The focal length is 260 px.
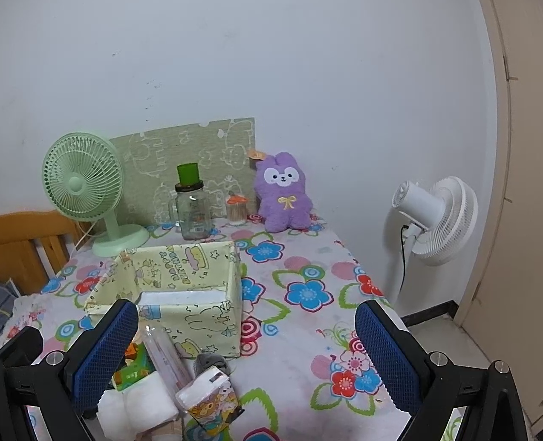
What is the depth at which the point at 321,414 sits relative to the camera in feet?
0.737

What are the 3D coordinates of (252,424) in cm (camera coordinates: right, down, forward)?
(-1.4, 21.7, 21.7)

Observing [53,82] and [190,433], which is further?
[53,82]

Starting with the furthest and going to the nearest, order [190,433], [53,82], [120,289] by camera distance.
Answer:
[53,82] → [120,289] → [190,433]

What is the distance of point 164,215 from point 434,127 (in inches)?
38.68

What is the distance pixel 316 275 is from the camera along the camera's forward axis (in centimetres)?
47.7

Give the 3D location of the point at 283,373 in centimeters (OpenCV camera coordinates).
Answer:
(1.9, 18.7, 28.2)

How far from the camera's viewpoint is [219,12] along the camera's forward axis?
553 mm

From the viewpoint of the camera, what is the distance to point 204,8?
1.771 ft

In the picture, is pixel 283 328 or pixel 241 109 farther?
pixel 241 109

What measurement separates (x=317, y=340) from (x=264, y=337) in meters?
0.074

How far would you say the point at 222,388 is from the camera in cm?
19.9

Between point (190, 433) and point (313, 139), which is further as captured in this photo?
point (313, 139)

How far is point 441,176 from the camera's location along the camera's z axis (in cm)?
86.0

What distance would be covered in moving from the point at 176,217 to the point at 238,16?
2.072ft

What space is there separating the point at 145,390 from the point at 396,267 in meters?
0.989

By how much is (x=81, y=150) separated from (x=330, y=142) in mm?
660

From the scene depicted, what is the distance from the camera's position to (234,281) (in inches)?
12.53

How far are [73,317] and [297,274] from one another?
434 mm

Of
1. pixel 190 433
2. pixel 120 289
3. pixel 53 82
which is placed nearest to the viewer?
pixel 190 433

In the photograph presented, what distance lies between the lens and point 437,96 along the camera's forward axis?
74.1cm

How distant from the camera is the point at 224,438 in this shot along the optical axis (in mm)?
200

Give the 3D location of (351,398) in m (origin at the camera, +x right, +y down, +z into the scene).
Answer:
(0.097, 0.200, 0.240)
